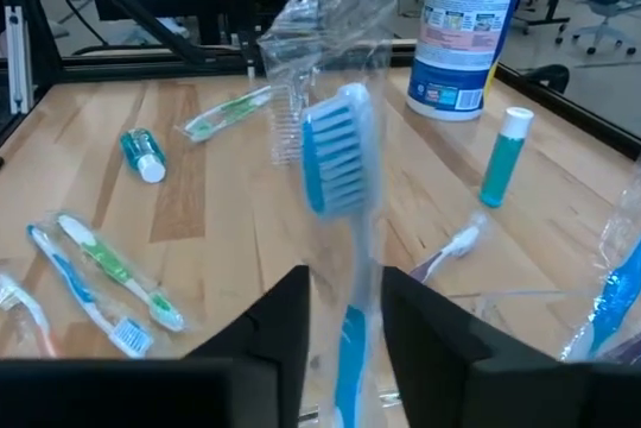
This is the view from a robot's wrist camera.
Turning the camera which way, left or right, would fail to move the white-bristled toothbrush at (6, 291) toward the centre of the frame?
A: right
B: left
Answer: A
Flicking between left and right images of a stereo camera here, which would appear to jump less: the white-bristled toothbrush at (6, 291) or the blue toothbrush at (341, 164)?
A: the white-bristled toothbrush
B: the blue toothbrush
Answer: A
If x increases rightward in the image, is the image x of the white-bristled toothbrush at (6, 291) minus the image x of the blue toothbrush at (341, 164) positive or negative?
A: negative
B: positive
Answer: A
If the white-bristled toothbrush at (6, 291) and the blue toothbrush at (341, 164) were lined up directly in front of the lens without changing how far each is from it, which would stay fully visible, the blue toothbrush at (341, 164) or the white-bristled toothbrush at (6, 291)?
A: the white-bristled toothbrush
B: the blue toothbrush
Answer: B
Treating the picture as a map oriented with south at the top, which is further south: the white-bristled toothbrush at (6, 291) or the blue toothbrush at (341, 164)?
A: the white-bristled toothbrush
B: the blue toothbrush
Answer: B
